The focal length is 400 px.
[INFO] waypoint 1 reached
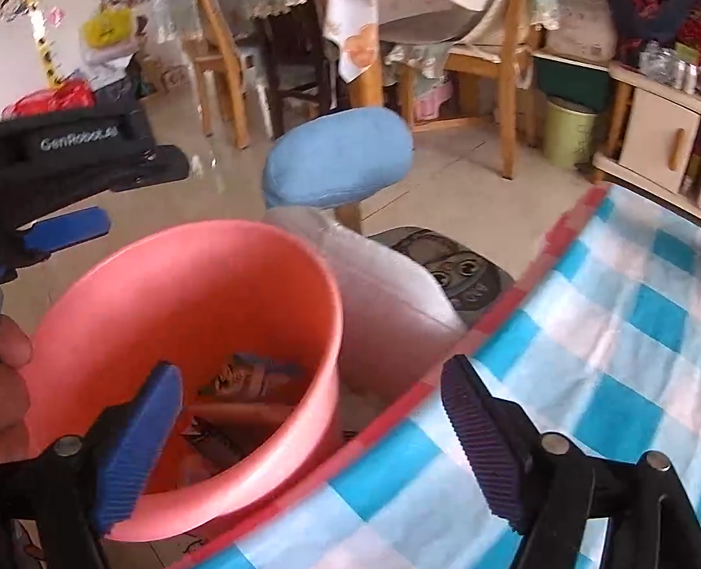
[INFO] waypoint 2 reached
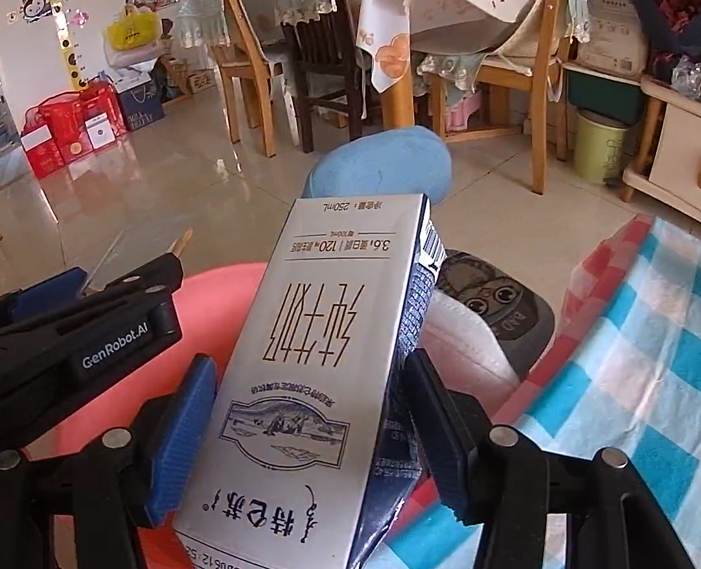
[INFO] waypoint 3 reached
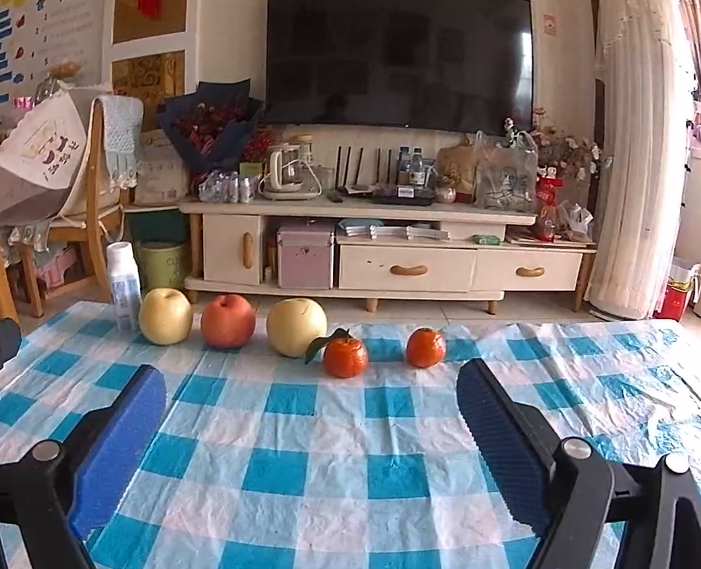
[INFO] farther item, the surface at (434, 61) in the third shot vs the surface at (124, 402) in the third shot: the surface at (434, 61) in the third shot
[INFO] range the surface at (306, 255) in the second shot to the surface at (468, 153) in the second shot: 154.9 cm
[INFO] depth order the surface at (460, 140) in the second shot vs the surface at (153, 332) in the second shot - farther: the surface at (460, 140) in the second shot
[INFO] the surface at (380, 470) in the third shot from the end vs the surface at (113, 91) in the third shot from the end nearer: the surface at (380, 470) in the third shot from the end
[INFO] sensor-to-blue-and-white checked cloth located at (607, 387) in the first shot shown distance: 21.6 cm
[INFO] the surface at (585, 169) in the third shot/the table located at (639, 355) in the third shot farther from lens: the surface at (585, 169) in the third shot
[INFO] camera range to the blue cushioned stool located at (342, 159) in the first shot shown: 53.1 cm
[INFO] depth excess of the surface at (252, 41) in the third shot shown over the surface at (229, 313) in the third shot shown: 97.8 cm
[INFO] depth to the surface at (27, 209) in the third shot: 118.3 cm
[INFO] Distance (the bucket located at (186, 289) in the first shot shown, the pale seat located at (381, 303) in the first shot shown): 15.3 cm
